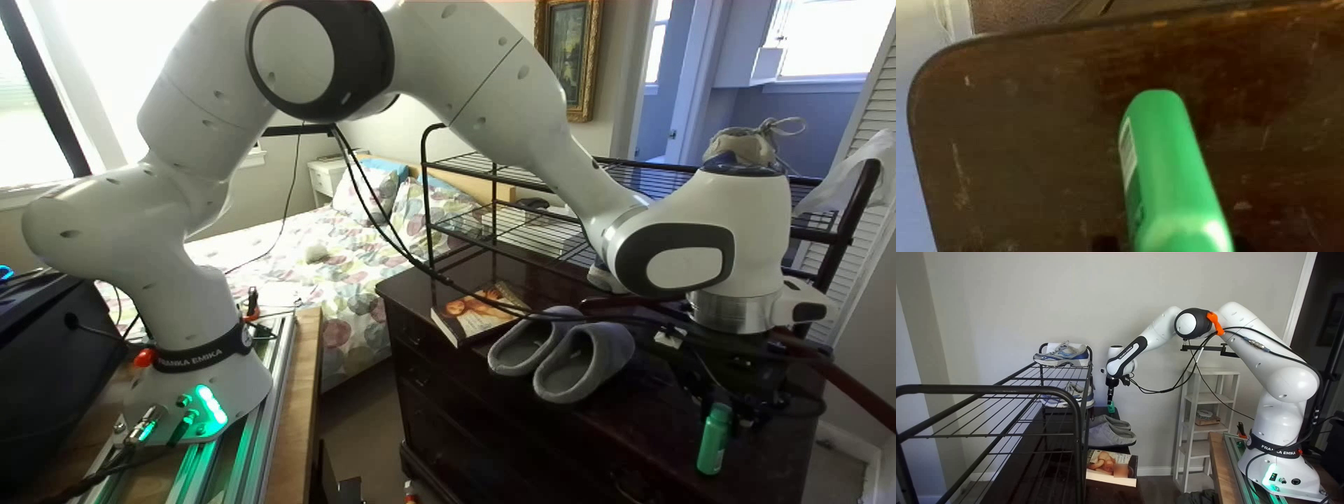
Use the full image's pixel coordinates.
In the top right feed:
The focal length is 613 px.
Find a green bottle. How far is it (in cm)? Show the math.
Position in the image: (1173, 183)
Edge pixels: (1129, 234), (1225, 220)
Apparent size = sqrt((1225 - 1129)^2 + (234 - 220)^2) = 97 px
True size: about 2.5 cm
Depth = focal length * true size / apparent size = 613 * 2.5 / 97 = 15.8 cm
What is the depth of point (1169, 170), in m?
0.17
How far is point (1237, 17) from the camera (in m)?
0.20
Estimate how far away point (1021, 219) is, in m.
0.24
